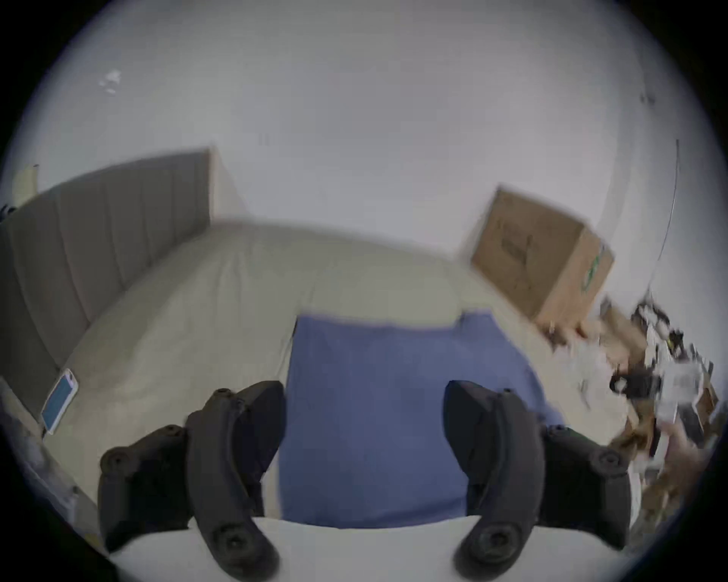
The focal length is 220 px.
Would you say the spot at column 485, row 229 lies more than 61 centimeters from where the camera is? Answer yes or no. Yes
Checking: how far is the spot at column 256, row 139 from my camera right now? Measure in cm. 77.6 centimeters
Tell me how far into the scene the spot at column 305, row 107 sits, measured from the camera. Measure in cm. 72.3 centimeters
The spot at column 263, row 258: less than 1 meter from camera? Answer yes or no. Yes
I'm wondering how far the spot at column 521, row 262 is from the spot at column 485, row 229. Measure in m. 0.333 meters
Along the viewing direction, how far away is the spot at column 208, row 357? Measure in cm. 35.0 centimeters
